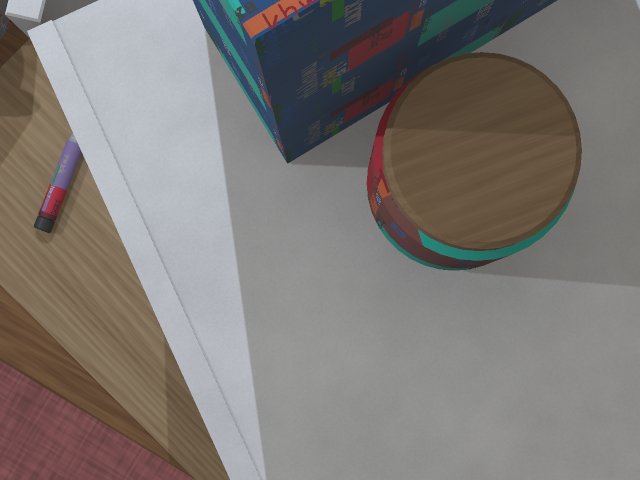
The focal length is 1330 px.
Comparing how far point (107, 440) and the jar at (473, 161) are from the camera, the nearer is the jar at (473, 161).
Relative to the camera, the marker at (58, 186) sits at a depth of 0.939 m.
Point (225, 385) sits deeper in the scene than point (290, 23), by 0.208 m.
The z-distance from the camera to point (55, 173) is 0.941 m.
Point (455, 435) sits 0.496 m from the camera.
